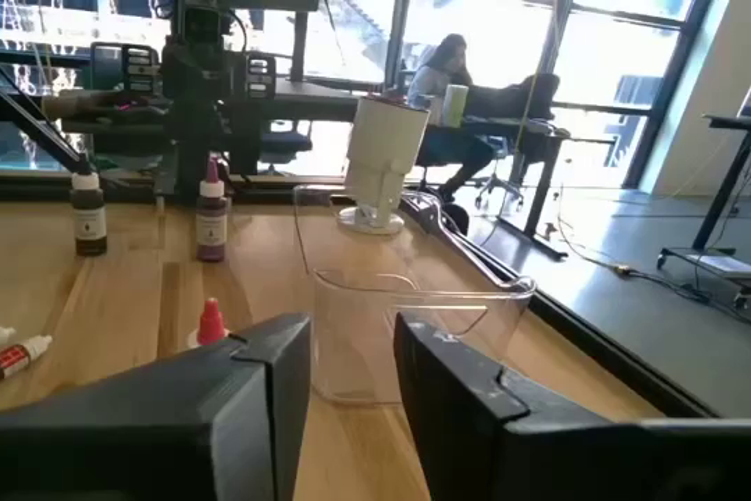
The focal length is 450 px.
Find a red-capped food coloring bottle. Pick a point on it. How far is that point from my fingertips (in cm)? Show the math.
Where the fingertips would meet: at (359, 329), depth ≈ 10.9 cm
Red-capped food coloring bottle: at (213, 202), depth ≈ 52.7 cm
Ahead = object depth - fingertip depth = 52.7 - 10.9 = 41.8 cm
Right of the fingertips ≈ -13.0 cm
Down from the fingertips ≈ -7.7 cm
Straight-line distance = sqrt(ahead^2 + right^2 + down^2) = sqrt(41.8^2 + (-13.0)^2 + (-7.7)^2) = 44.4 cm
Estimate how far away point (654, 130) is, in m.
4.419
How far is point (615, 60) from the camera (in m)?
4.112
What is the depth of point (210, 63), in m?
0.533
